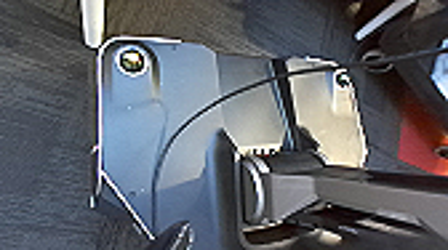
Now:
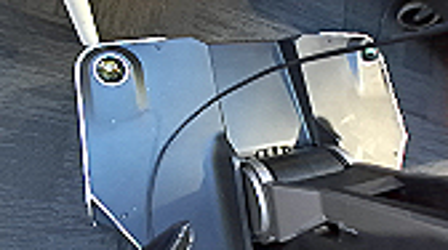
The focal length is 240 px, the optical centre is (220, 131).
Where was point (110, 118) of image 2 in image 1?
[126, 104]
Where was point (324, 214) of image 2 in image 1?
[316, 194]
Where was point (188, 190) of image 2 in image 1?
[190, 177]
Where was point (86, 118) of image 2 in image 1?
[104, 101]
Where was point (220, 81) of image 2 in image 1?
[224, 85]
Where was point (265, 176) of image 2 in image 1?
[262, 167]
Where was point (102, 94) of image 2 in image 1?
[122, 81]
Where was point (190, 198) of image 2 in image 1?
[192, 184]
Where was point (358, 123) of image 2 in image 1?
[331, 136]
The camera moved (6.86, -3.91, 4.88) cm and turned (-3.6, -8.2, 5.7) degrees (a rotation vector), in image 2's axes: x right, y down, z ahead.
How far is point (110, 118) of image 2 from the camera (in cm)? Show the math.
Same point in image 1: (126, 104)
Lens distortion: small
Without the rotation = (126, 104) rotated by (3.6, 8.2, -5.7) degrees = (160, 98)
Shift in x = 160 − 110 = 50 px
Pixels from centre = 160 − 220 = -60 px
Depth = (focal length × move right − pixels from centre × move ahead) ÷ shift = (240 × 6.86 − (-60) × 4.88) ÷ 50 = (1646.4 − (-292.8)) ÷ 50 = 1939.2 ÷ 50 = 38.8 cm
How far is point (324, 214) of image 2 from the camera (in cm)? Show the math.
Same point in image 1: (316, 194)
Lens distortion: small
Without the rotation = (316, 194) rotated by (3.6, 8.2, -5.7) degrees = (362, 170)
Shift in y = 170 − 214 = -44 px
Pixels from centre = 170 − 131 = 39 px
Depth = (focal length × move down − pixels from centre × move ahead) ÷ shift = (240 × (-3.91) − 39 × 4.88) ÷ (-44) = (-938.4 − 190.32) ÷ (-44) = -1128.72 ÷ (-44) = 25.7 cm
